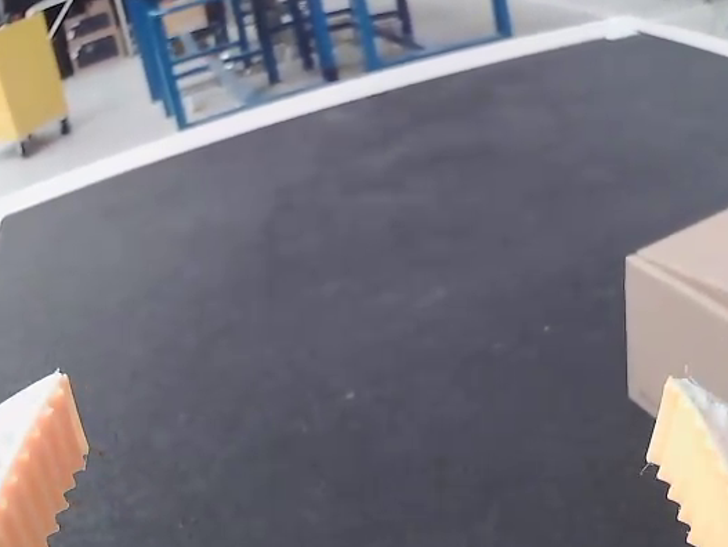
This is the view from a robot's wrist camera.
From this vantage point, how far off is the box at x=712, y=299?
around 31 centimetres

distance camera the point at x=492, y=163
around 72 centimetres

What depth does the camera see the point at x=330, y=362 at?
around 48 centimetres

